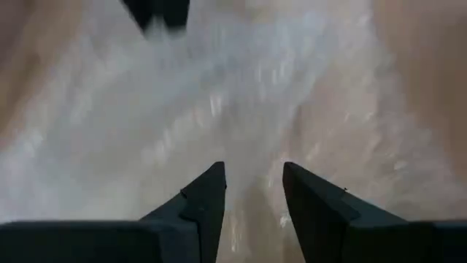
<question>The blurred bubble wrap at (220, 96): lateral and vertical shift needed to align the TCP? Round it.</question>
<answer>Left: 2 cm, up: 2 cm</answer>
<question>remaining fingertip advance to the blurred bubble wrap at (220, 96)? Round it.</question>
<answer>Approx. 7 cm</answer>
